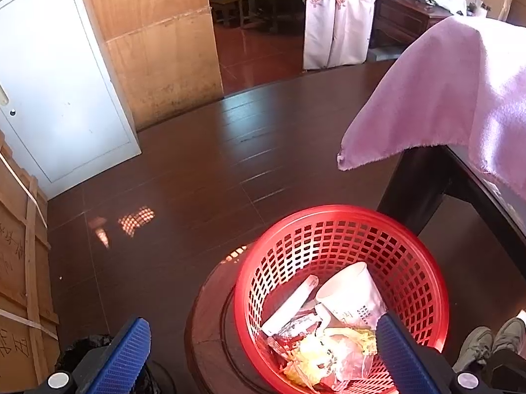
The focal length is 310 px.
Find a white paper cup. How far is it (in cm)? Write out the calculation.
Position in the image: (350, 296)
Edges: (337, 319), (372, 278)
Span in the image = sqrt((372 - 337)^2 + (319 - 278)^2) = 54 px
Real span: about 6.1 cm
Distance from the camera = focal length * real span / span in the image = 310 * 6.1 / 54 = 35.0 cm
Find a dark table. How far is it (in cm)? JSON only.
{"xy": [481, 209], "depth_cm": 26.9}
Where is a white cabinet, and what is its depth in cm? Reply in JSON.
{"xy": [30, 61], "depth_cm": 65.1}
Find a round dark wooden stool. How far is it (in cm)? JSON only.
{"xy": [214, 353], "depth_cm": 41.5}
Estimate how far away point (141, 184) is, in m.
1.125
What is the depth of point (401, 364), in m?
0.085
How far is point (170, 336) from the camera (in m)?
0.802
